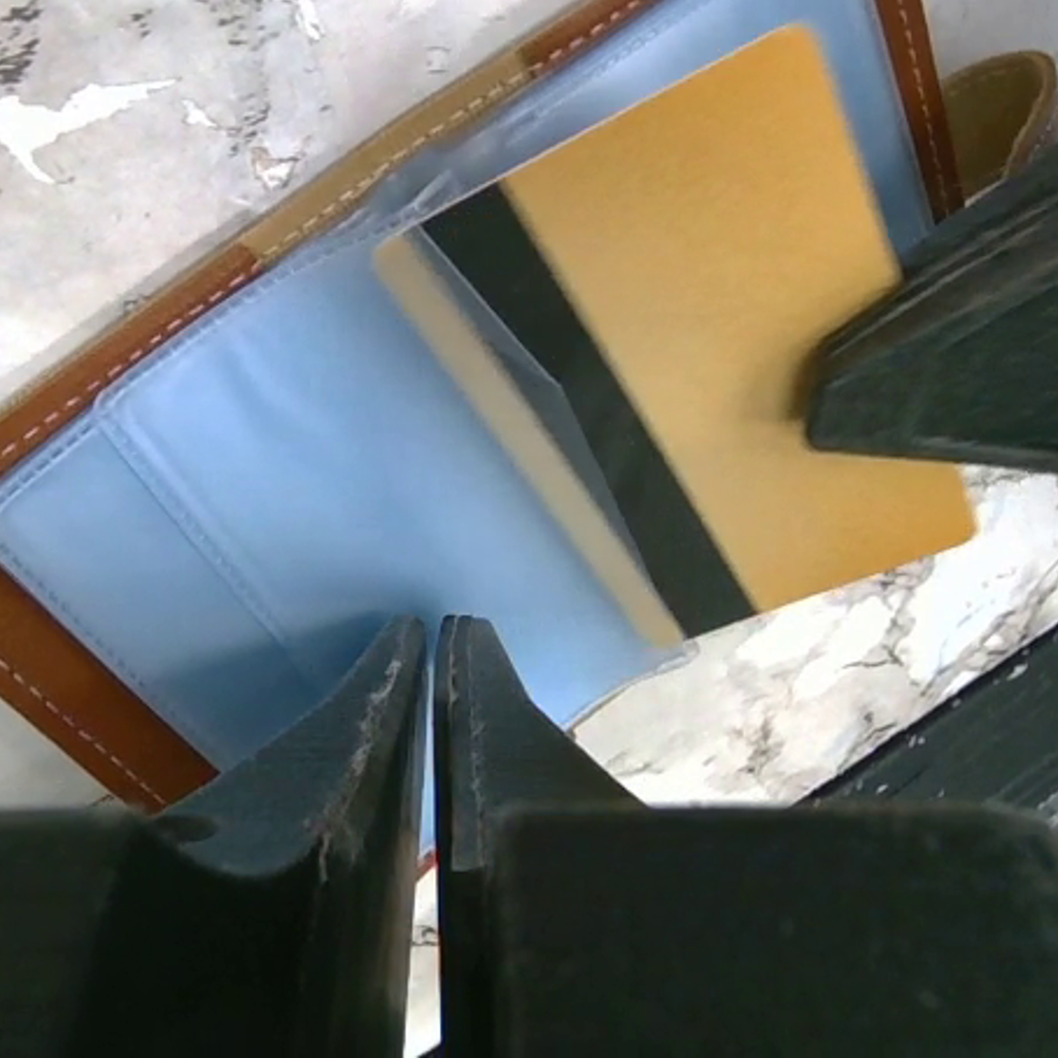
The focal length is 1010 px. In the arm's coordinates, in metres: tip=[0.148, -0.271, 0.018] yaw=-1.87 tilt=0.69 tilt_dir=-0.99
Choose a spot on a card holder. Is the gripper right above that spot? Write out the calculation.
Card holder: pixel (24, 581)
Where the gripper would land: (413, 613)
Offset right in the picture ~ -0.054 m
Offset up in the picture ~ 0.018 m
Picture right, in the arm's axes = (cos(yaw), sin(yaw)) = (cos(-1.87), sin(-1.87)) = (-0.295, -0.956)
Picture up, in the arm's axes = (-sin(yaw), cos(yaw)) = (0.956, -0.295)
Move = offset right * picture right + offset up * picture up = -0.054 * (-0.295, -0.956) + 0.018 * (0.956, -0.295) = (0.033, 0.046) m
New position = tip + move = (0.148, -0.271) + (0.033, 0.046) = (0.181, -0.225) m
Length of the move = sqrt(0.033**2 + 0.046**2) = 0.057 m
Lined up (within 0.02 m)? 0.057 >= 0.02, so no
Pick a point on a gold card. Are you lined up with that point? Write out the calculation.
Gold card: pixel (704, 266)
Where the gripper would land: (413, 613)
Offset right in the picture ~ 0.025 m
Offset up in the picture ~ 0.055 m
Picture right, in the arm's axes = (cos(yaw), sin(yaw)) = (cos(-1.87), sin(-1.87)) = (-0.295, -0.956)
Picture up, in the arm's axes = (-sin(yaw), cos(yaw)) = (0.956, -0.295)
Move = offset right * picture right + offset up * picture up = 0.025 * (-0.295, -0.956) + 0.055 * (0.956, -0.295) = (0.045, -0.040) m
New position = tip + move = (0.148, -0.271) + (0.045, -0.040) = (0.193, -0.311) m
Length of the move = sqrt(0.045**2 + (-0.040)**2) = 0.060 m
Lined up (within 0.02 m)? 0.060 >= 0.02, so no
